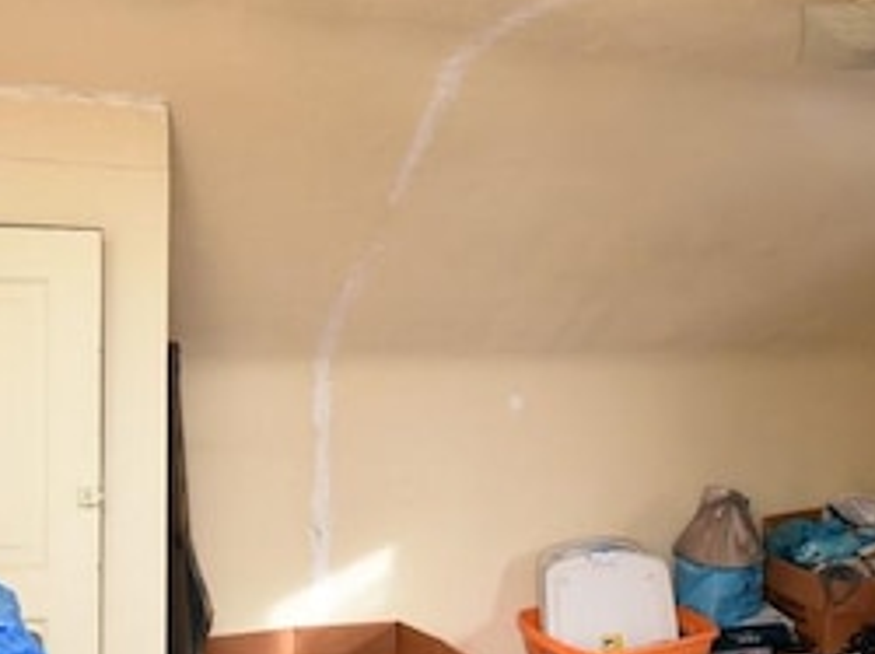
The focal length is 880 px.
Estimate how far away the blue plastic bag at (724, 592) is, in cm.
315.0
